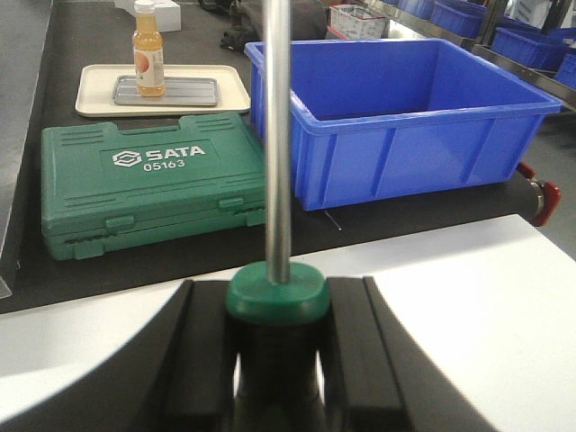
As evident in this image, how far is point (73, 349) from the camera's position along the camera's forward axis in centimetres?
54.7

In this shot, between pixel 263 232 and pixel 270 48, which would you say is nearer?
pixel 270 48

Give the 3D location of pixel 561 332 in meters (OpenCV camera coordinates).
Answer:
(0.403, 0.194, 0.633)

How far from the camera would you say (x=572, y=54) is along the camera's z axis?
257.3 cm

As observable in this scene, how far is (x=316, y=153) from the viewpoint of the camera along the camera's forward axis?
0.67 m

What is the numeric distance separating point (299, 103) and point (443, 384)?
0.62 meters

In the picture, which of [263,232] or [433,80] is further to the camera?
[433,80]

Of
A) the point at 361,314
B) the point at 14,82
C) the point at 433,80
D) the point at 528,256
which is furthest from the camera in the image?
the point at 433,80

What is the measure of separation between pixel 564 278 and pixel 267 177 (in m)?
0.79

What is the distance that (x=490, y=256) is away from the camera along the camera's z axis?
0.75 metres

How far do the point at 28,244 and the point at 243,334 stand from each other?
0.60m

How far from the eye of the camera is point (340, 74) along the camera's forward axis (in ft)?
3.14

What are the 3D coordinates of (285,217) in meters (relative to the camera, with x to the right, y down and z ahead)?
(0.002, 0.005, 0.107)

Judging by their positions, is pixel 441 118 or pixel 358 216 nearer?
pixel 441 118

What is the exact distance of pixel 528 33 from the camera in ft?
9.30

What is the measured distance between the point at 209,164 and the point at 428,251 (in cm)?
39.1

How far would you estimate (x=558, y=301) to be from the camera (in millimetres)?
680

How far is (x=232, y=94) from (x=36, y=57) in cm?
42.1

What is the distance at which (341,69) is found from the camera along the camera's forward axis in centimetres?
95.3

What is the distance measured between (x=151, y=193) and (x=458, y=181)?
1.773 feet

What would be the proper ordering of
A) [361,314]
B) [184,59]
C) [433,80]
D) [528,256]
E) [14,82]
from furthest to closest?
1. [184,59]
2. [433,80]
3. [14,82]
4. [528,256]
5. [361,314]

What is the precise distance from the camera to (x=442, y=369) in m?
0.57

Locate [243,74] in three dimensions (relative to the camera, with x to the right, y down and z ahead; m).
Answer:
(-0.091, -0.325, 1.177)
